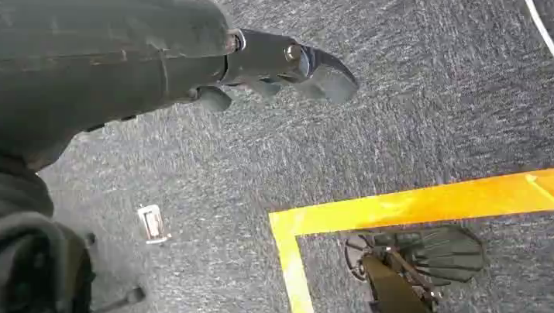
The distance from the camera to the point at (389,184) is 622mm.
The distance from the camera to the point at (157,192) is 997mm.
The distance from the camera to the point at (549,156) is 487mm.
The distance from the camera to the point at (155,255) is 1042mm.
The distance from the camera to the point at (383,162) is 624mm.
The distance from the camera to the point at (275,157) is 754mm.
